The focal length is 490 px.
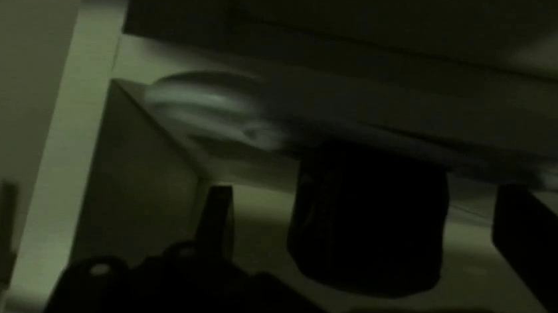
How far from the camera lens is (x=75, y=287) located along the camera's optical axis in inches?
3.97

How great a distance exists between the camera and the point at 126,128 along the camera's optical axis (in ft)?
0.531

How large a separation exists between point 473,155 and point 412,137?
0.079 ft

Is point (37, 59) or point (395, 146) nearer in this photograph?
point (395, 146)

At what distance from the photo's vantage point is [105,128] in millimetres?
142

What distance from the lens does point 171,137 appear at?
22.9 cm

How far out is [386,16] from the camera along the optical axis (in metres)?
0.479

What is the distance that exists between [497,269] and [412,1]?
0.337 m

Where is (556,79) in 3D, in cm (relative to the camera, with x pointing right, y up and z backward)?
(32.6, 9.1, -57.3)

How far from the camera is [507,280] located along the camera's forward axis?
58.2cm

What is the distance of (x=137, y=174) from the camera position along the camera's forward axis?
0.624 ft

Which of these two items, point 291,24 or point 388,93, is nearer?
point 388,93

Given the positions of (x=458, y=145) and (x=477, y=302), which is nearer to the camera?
(x=458, y=145)

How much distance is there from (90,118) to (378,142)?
88mm

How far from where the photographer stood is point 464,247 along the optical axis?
1.895ft

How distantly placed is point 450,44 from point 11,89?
0.492 m

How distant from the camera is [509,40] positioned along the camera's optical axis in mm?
492

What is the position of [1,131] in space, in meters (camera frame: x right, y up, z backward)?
(-0.315, 0.029, -0.551)

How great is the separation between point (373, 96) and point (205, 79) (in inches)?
2.02

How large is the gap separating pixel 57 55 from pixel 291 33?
27.0 centimetres

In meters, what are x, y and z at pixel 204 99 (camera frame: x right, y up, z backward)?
(-0.021, 0.016, -0.139)
